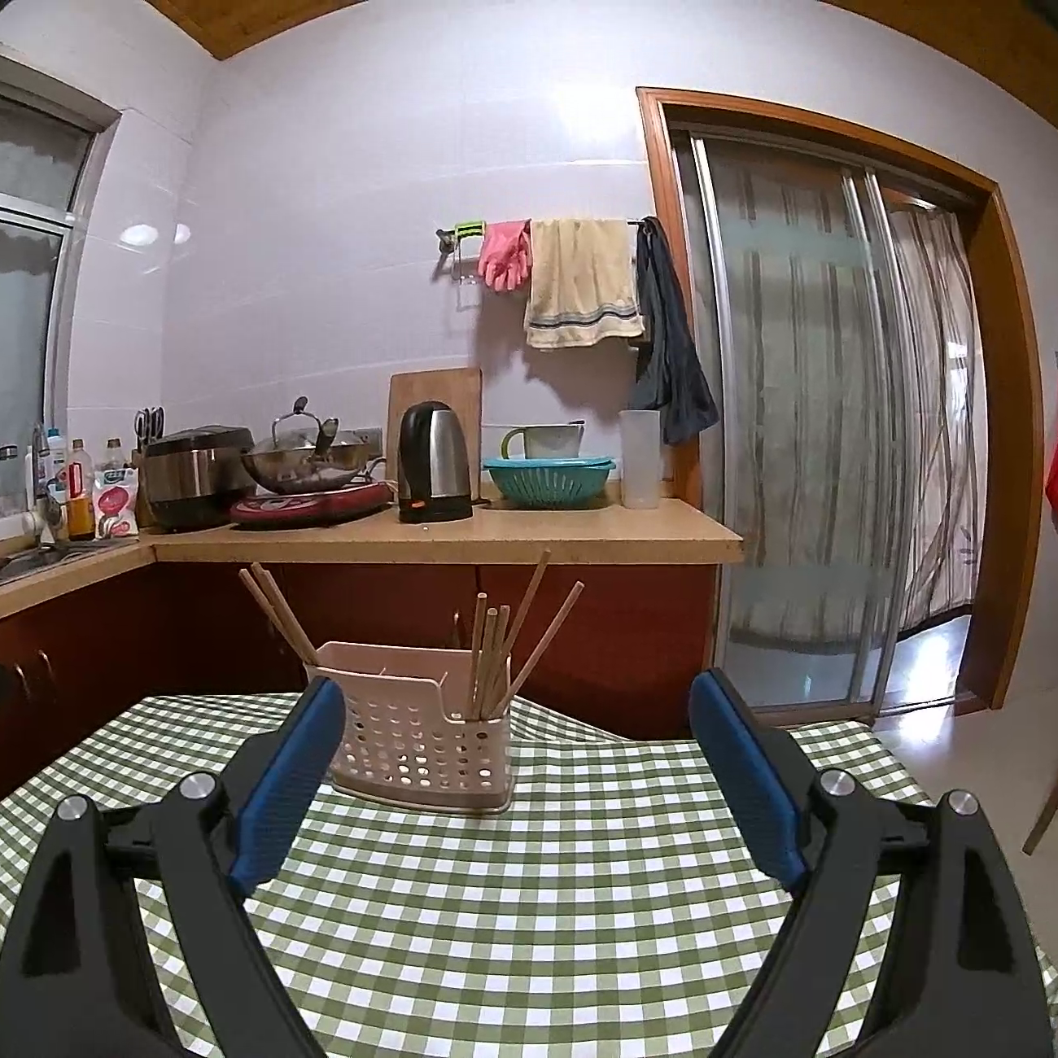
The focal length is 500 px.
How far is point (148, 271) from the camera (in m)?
1.204
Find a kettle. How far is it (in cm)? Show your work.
Location: (432, 446)
Opposite edges: (398, 463), (467, 458)
Size in the image = sqrt((467 - 398)^2 + (463 - 458)^2) = 69 px
True size: about 13.4 cm
Depth = focal length * true size / size in the image = 500 * 13.4 / 69 = 97.1 cm
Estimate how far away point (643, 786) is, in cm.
44.1
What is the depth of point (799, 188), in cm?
119.5
